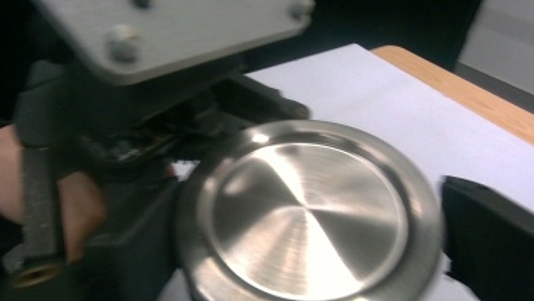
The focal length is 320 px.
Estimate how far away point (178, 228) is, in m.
0.08
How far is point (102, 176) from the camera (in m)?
0.10
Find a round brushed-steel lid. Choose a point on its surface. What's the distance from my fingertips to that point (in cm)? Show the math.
Where the fingertips would meet: at (306, 193), depth: about 11.2 cm
Round brushed-steel lid: at (308, 222), depth: about 8.9 cm
Forward = object depth - fingertip depth = 8.9 - 11.2 = -2.3 cm
Right of the fingertips: about -0.1 cm
Down from the fingertips: about 0.7 cm
Distance = sqrt(forward^2 + right^2 + down^2) = sqrt((-2.3)^2 + (-0.1)^2 + 0.7^2) = 2.4 cm
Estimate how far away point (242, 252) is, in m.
0.08
